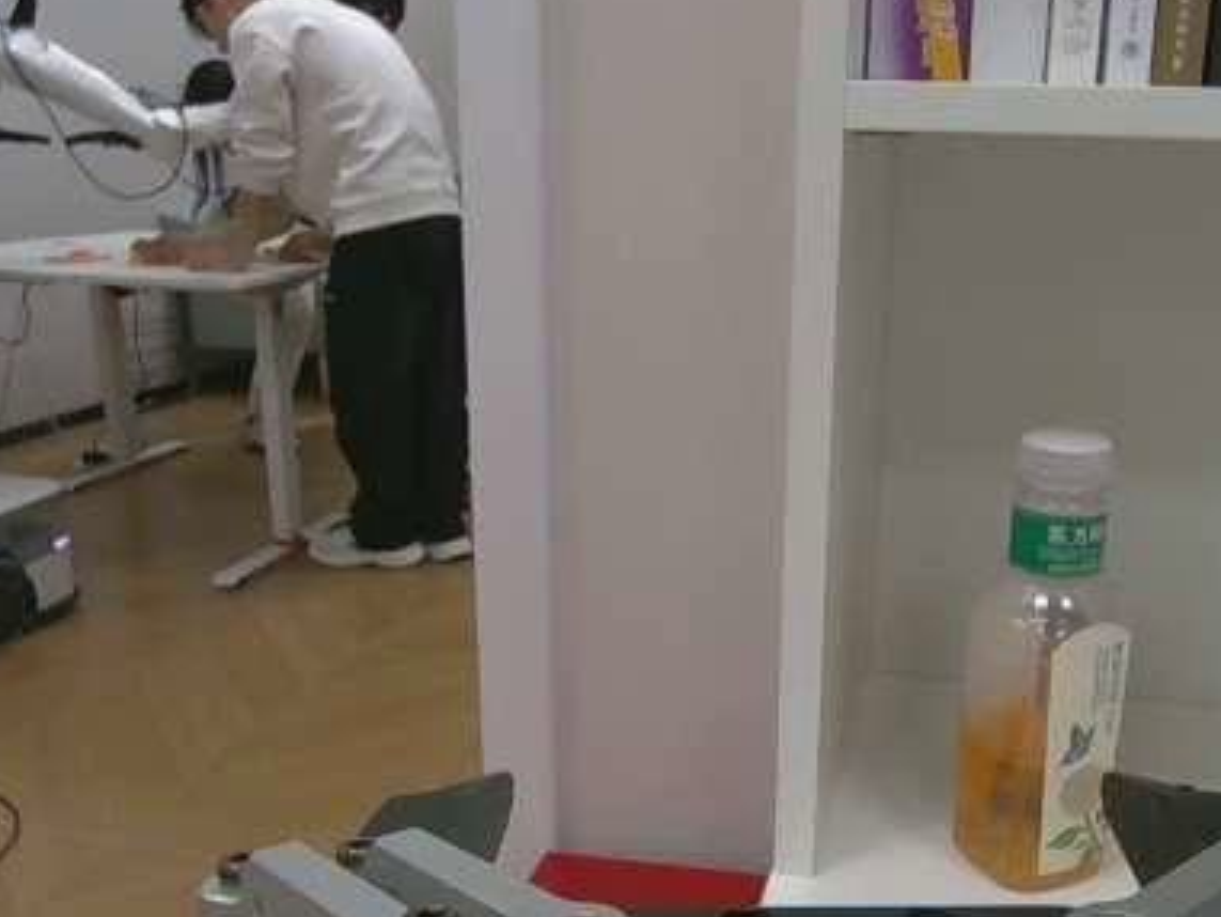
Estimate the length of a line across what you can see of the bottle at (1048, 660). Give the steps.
True size ≈ 6.7 cm
Edges: (970, 653), (1126, 668)
Size in the image = sqrt((1126 - 970)^2 + (668 - 653)^2) = 157 px
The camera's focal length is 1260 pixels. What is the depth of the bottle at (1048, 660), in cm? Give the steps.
Distance = focal length * true size / size in the image = 1260 * 6.7 / 157 = 53.8 cm
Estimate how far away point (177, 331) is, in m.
4.938
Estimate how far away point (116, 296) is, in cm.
384.6
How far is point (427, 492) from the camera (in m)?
3.139
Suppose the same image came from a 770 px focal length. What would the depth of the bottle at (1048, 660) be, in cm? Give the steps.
Distance = focal length * true size / size in the image = 770 * 6.7 / 157 = 32.9 cm
